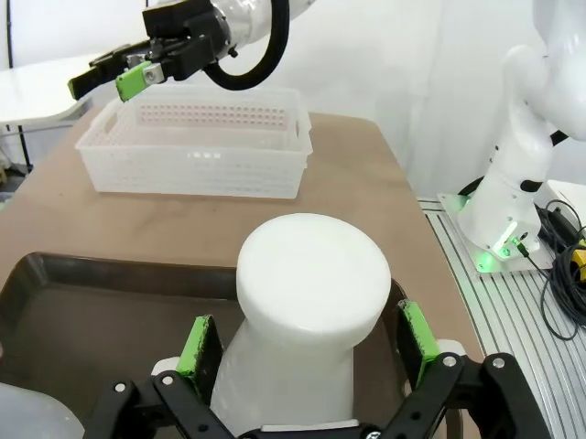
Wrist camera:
Of the surface at (320, 135) and the surface at (93, 39), the shallower in depth is the surface at (320, 135).
The Euclidean distance from the surface at (82, 64) to the surface at (185, 409) measures 1.131 m.
The surface at (93, 39) lies at a distance from the surface at (527, 347) of about 1.636 m.
When the surface at (527, 347) and the surface at (470, 239) are compared by distance to the camera, the closer is the surface at (527, 347).
Measured from the camera, the surface at (185, 409) is 0.083 m away.
